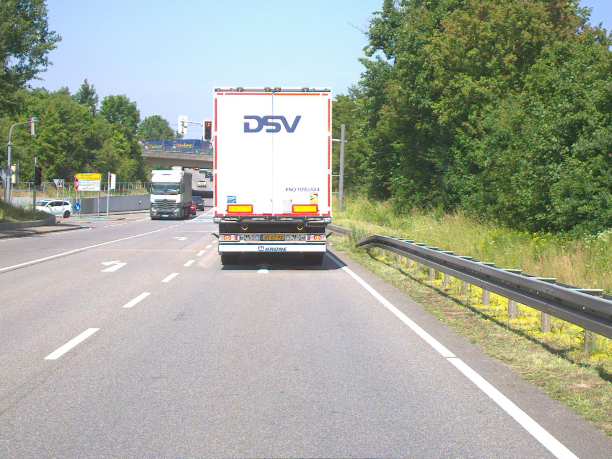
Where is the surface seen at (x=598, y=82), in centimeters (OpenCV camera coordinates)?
(690, -346, 3089)

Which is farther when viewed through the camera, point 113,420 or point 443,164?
point 443,164

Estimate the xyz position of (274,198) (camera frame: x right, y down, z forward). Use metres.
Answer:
(-0.67, -0.67, 28.30)

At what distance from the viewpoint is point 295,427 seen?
347 inches

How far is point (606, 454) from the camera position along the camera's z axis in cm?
798

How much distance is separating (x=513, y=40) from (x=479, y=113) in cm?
357

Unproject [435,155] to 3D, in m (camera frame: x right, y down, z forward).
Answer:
(5.32, -3.02, 54.10)

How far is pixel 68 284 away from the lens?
2272cm

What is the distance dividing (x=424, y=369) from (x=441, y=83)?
3552 cm

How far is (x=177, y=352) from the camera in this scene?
13.0 m

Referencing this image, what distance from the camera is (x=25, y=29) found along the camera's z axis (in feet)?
208

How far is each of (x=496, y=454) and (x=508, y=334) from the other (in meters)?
6.95

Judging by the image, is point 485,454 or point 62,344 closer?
point 485,454

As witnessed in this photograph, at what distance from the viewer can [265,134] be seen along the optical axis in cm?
2790

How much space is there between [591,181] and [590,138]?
169 centimetres

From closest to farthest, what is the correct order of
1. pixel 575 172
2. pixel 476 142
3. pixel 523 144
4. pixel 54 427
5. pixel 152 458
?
1. pixel 152 458
2. pixel 54 427
3. pixel 575 172
4. pixel 523 144
5. pixel 476 142

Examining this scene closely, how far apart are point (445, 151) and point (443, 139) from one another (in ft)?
24.8

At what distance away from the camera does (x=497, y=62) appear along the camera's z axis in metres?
46.1

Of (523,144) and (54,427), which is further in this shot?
(523,144)

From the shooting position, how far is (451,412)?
31.3 ft

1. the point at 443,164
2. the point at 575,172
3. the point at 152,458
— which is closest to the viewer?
the point at 152,458

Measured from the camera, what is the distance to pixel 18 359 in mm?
12272

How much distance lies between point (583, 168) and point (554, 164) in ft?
9.13
